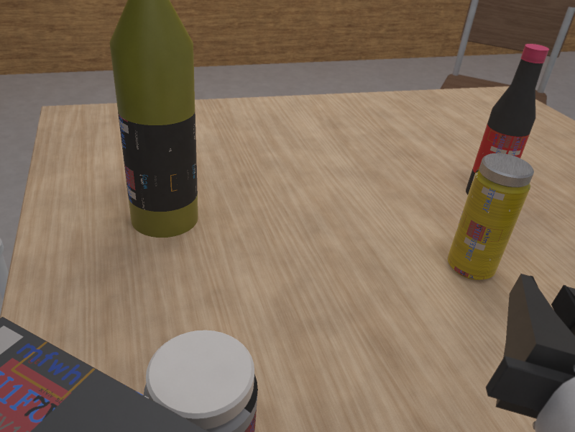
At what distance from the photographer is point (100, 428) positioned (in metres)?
0.248

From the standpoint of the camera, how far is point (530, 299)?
24.1 cm

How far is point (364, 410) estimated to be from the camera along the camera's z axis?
1.485 ft

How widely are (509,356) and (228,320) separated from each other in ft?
1.136

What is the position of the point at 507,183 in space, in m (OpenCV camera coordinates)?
(0.236, -0.034, 0.537)

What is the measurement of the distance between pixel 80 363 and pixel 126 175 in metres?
0.365

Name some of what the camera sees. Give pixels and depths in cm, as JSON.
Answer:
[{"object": "bottle", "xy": [513, 111], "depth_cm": 69.1}, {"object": "jar", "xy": [489, 215], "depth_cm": 56.0}]

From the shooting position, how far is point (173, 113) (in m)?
0.552

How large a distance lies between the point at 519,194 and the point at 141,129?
0.420 metres

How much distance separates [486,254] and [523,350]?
1.311ft

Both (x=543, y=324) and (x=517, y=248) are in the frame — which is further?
(x=517, y=248)

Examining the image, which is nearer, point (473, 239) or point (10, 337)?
point (10, 337)

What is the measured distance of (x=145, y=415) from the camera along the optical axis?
256 millimetres

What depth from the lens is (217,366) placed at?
30.6 cm

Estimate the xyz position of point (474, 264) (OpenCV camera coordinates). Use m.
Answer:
(0.224, 0.058, 0.598)

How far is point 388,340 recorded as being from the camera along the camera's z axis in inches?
20.63

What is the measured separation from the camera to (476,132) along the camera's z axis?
99.5 centimetres

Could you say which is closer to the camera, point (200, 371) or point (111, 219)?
point (200, 371)
